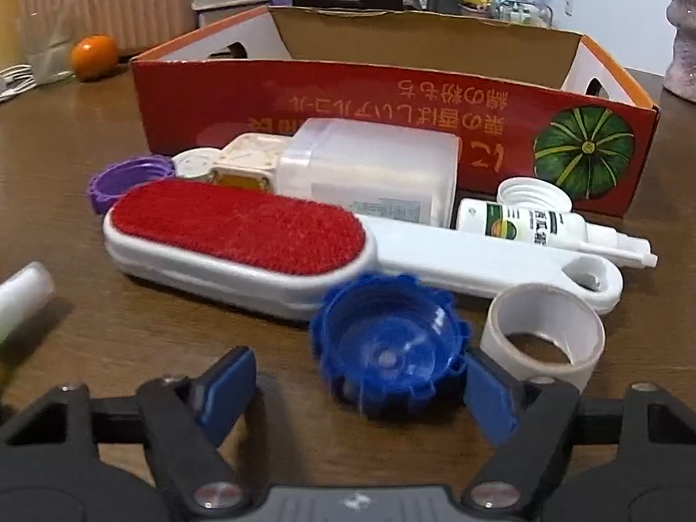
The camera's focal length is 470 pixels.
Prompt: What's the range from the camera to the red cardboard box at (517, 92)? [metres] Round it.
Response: 0.23 metres

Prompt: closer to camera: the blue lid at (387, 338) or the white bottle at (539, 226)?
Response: the blue lid

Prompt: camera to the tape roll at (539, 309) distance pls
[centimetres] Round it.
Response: 17 centimetres

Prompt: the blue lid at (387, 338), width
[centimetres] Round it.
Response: 5 centimetres

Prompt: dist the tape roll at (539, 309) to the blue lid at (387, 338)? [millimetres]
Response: 60 millimetres

